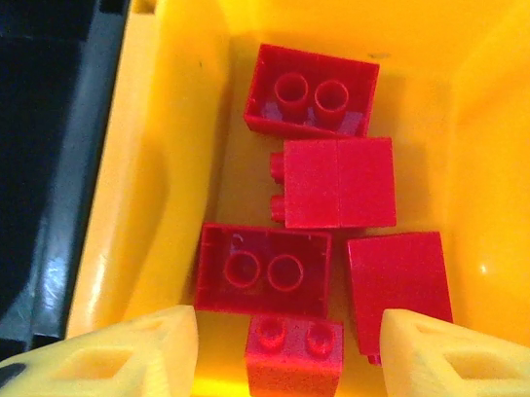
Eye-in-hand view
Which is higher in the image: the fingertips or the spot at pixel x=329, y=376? the fingertips
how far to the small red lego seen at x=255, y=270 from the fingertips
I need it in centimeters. 4.9 cm
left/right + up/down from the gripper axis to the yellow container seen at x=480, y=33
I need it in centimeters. right 6.5 cm, then up 6.3 cm
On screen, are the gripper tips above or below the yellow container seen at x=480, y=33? below
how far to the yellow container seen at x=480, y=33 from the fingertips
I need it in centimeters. 11.5 cm
